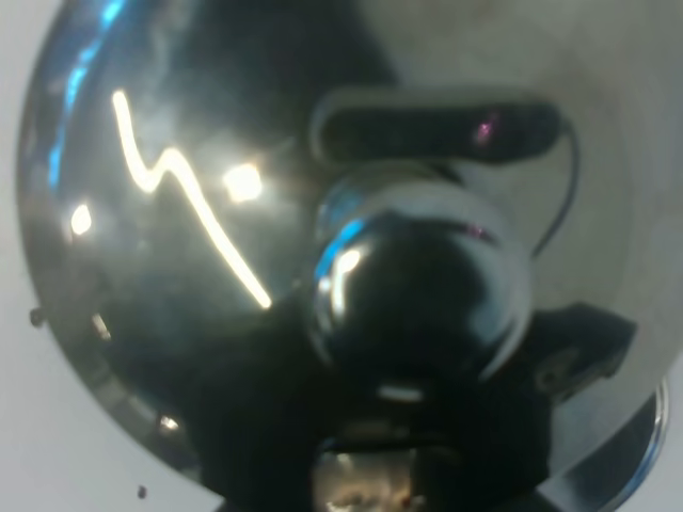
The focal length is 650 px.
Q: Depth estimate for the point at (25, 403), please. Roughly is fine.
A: Estimated at 9 in.
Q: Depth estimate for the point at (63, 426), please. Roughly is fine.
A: Estimated at 9 in.
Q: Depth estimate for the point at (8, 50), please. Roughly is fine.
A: Estimated at 8 in.
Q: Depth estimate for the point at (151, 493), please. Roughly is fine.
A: Estimated at 10 in.
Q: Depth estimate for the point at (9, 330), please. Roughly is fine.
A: Estimated at 9 in.
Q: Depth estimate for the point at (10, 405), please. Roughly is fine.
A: Estimated at 9 in.
